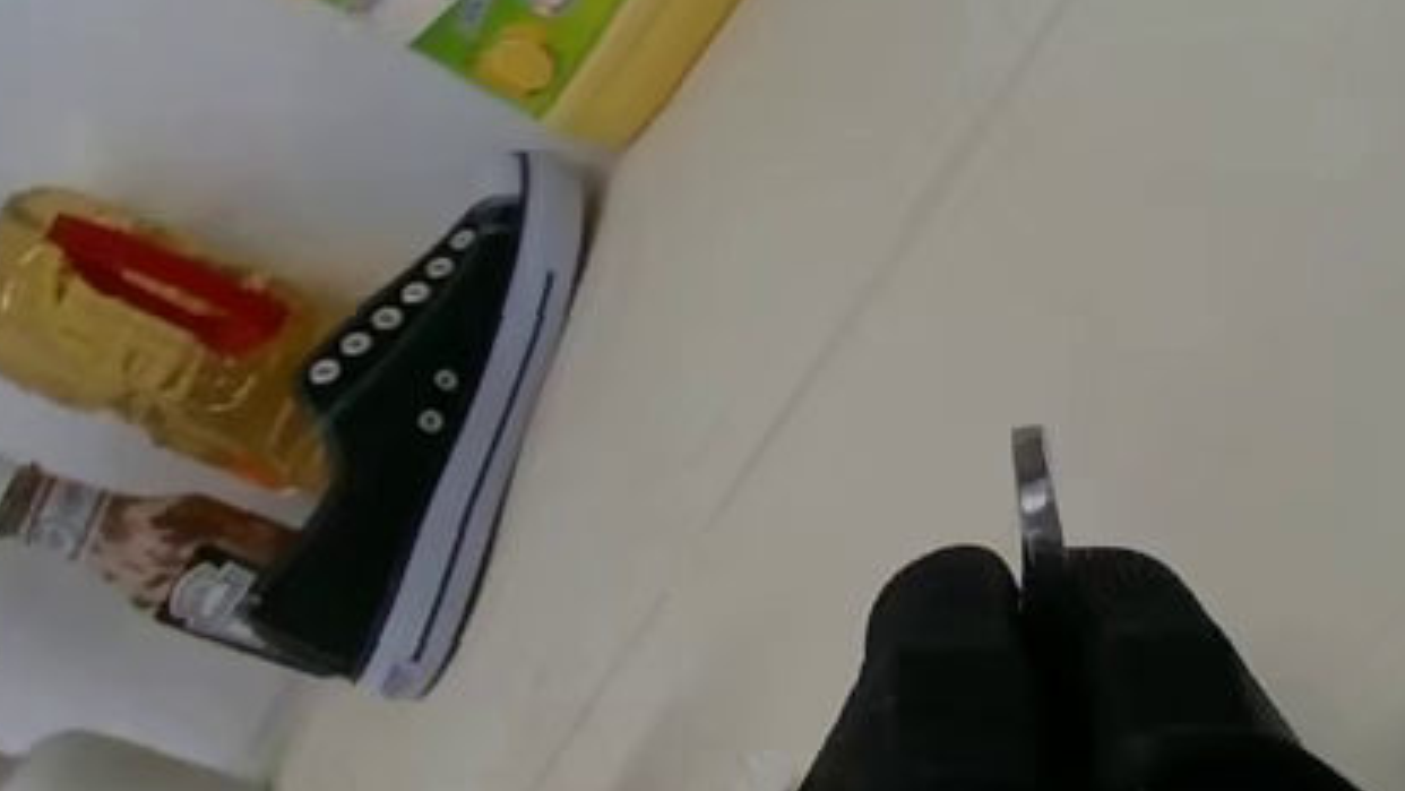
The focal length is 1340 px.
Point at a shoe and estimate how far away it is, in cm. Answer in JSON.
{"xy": [419, 392], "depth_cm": 55.9}
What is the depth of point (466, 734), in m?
0.467
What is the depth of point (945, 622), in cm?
8.0
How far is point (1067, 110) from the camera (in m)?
0.282
